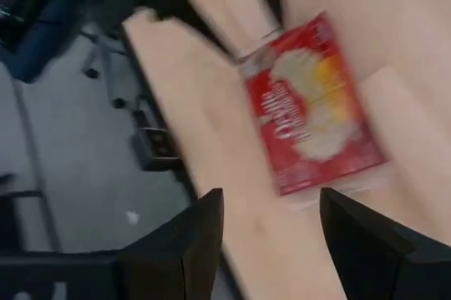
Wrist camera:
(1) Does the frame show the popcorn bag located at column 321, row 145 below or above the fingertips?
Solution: above
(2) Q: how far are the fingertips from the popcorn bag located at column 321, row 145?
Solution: 15.3 cm
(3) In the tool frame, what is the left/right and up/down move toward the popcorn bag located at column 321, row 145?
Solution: 5.5 cm right, 2.6 cm down
